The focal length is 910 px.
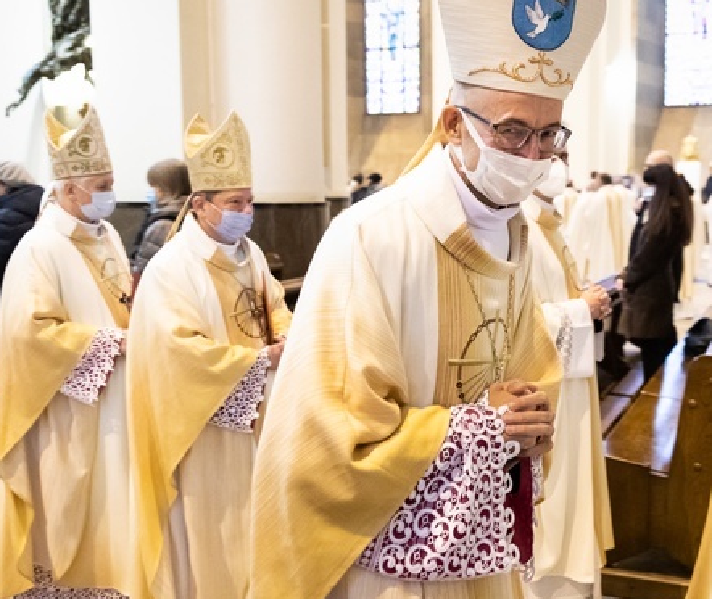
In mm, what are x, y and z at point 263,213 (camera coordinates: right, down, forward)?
(-718, -671, 7129)

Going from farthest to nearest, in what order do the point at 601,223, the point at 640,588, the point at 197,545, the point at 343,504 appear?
1. the point at 601,223
2. the point at 640,588
3. the point at 197,545
4. the point at 343,504

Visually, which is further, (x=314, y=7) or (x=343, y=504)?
(x=314, y=7)

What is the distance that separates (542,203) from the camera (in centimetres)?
341

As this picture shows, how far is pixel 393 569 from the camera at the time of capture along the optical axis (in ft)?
5.61

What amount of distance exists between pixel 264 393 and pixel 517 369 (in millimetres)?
1457

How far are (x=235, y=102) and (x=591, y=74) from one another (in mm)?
9022

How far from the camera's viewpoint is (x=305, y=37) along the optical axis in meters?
7.20

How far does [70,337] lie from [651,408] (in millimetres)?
3185

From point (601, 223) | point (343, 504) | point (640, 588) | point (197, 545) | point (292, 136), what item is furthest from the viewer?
point (601, 223)

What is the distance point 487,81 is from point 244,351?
5.57 feet

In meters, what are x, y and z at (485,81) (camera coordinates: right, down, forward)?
(0.26, -0.43, 1.79)

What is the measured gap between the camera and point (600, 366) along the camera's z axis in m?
7.71

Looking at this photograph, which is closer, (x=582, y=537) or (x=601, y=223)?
(x=582, y=537)

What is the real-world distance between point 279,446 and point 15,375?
7.76 feet

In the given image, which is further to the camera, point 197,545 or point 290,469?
point 197,545

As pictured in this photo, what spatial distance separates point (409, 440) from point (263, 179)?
18.5 ft

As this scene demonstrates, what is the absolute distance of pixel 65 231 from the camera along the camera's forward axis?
385 centimetres

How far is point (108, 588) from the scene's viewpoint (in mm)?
3874

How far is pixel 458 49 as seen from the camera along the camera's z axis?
5.94 ft

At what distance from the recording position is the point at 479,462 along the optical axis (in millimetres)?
1716

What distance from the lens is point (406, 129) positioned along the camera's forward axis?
20185mm

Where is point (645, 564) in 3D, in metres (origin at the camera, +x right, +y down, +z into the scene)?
(1.37, 1.26, 4.22)
